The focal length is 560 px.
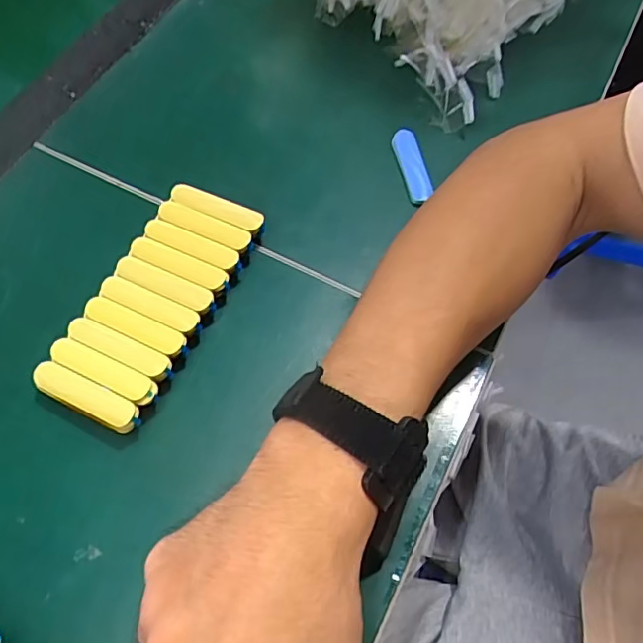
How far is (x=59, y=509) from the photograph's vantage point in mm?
292

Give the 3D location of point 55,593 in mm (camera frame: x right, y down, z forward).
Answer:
(-130, 133, 276)

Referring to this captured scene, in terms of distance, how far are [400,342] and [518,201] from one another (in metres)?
0.10

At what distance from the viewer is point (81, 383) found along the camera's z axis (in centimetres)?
30.2

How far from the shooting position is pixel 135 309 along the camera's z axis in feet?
1.07

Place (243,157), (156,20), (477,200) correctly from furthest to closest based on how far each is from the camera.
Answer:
(156,20)
(243,157)
(477,200)

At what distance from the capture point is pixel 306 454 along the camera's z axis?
223 millimetres

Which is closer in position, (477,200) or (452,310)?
(452,310)

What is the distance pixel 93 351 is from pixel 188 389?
5.6cm

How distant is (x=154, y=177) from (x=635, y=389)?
1108mm

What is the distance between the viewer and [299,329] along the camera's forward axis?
0.33 m

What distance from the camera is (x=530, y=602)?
1.512 ft

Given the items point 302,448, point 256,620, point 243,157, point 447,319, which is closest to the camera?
point 256,620

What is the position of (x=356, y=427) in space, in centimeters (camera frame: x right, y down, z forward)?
(1.4, 4.2, 22.3)

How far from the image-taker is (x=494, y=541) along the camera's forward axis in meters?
0.49

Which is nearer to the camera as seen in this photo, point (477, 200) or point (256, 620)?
point (256, 620)

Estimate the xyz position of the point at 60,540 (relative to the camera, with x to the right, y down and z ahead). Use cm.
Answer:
(-13.2, 11.1, 28.6)

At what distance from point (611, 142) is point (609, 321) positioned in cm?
106.8

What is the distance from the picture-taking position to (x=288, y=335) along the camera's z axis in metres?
0.33

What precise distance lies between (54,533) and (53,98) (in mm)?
315

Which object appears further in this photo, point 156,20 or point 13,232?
point 156,20

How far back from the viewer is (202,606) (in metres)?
0.21
